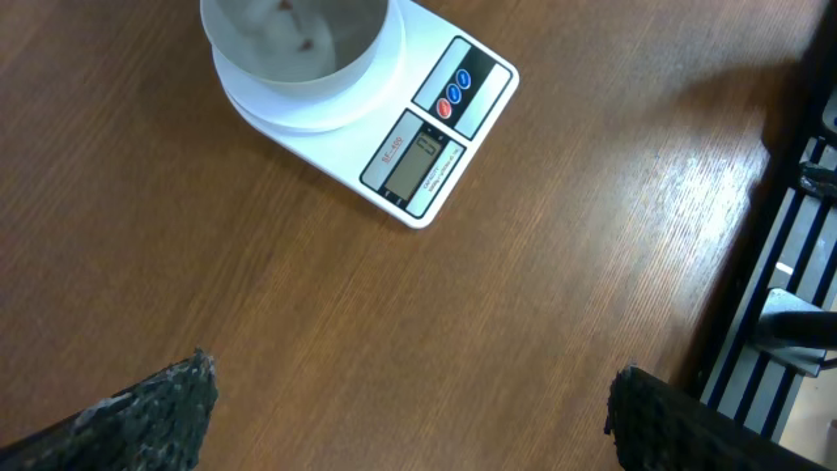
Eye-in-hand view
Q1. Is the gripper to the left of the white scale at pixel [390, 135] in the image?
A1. No

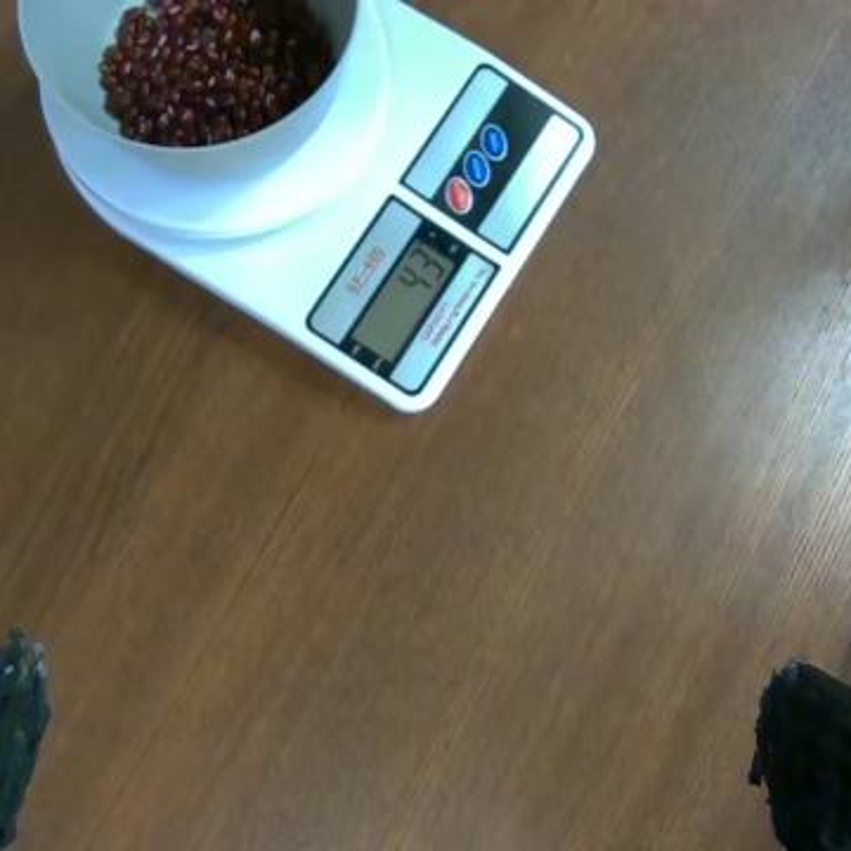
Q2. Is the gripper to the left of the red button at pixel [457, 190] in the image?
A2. Yes

